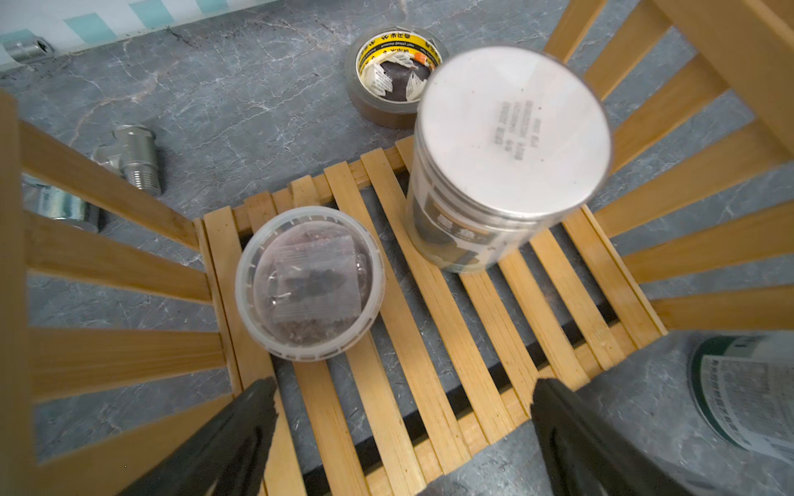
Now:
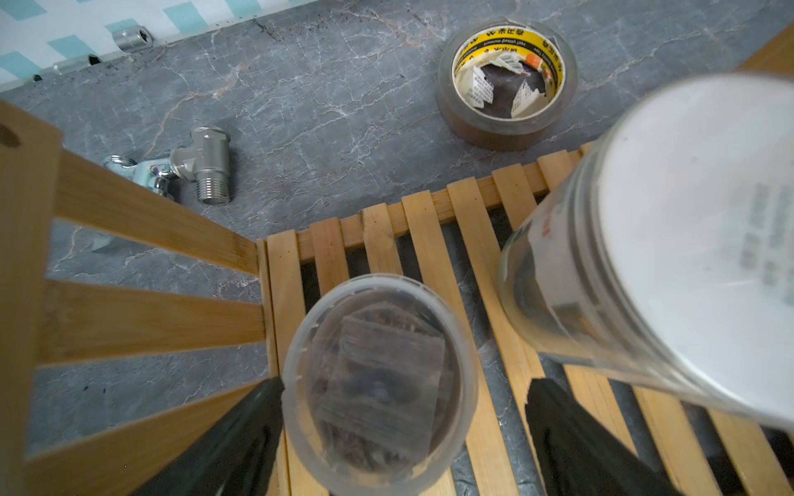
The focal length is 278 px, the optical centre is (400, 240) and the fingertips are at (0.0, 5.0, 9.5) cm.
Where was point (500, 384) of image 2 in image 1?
[418, 303]
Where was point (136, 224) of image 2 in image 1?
[87, 185]
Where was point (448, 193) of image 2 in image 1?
[361, 162]
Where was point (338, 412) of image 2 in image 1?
[289, 312]
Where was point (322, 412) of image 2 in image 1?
[277, 316]
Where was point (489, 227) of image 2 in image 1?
[396, 184]
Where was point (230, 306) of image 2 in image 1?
[176, 266]
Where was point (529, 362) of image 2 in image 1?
[435, 276]
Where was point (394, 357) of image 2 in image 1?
[321, 259]
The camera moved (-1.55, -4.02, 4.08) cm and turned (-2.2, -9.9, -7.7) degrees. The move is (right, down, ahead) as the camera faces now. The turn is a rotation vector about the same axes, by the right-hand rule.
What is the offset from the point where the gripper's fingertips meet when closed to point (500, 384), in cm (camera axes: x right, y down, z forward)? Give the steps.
In image 1: (418, 303)
Lens distortion: small
Corrected for the turn = (418, 303) rotated by (2.2, 9.9, 7.7) degrees = (459, 298)
Shift in y = 298 - 384 = -86 px
Pixels from centre = 298 - 240 = 58 px
Depth = (focal length × move down - pixels from centre × move ahead) / shift = (278 × (-4.02) - 58 × 4.08) / (-86) = (-1117.56 - 236.64) / (-86) = -1354.2 / (-86) = 15.7 cm
Right of the camera ≈ 5.7 cm
Down from the camera ≈ 7.7 cm
Offset = (right, down, depth) - fingertips = (5.7, 7.7, 15.7) - (0.0, 5.0, 9.5) = (5.7, 2.7, 6.2) cm
Would closing now pinch that exact spot? no
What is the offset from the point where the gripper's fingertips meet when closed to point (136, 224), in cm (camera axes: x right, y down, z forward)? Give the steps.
In image 1: (87, 185)
Lens distortion: small
Corrected for the turn = (87, 185) rotated by (2.2, 9.9, 7.7) degrees = (185, 150)
Shift in y = 150 - 224 = -74 px
Pixels from centre = 150 - 240 = -90 px
Depth = (focal length × move down - pixels from centre × move ahead) / shift = (278 × (-4.02) - (-90) × 4.08) / (-74) = (-1117.56 - (-367.2)) / (-74) = -750.36 / (-74) = 10.1 cm
Right of the camera = (x - centre x) × depth / focal length = (136 - 400) × 10.1 / 278 = -9.6 cm
Down from the camera = (y - centre y) × depth / focal length = (224 - 240) × 10.1 / 278 = -0.6 cm
Offset = (right, down, depth) - fingertips = (-9.6, -0.6, 10.1) - (0.0, 5.0, 9.5) = (-9.6, -5.6, 0.6) cm
Would closing now pinch that exact spot? no
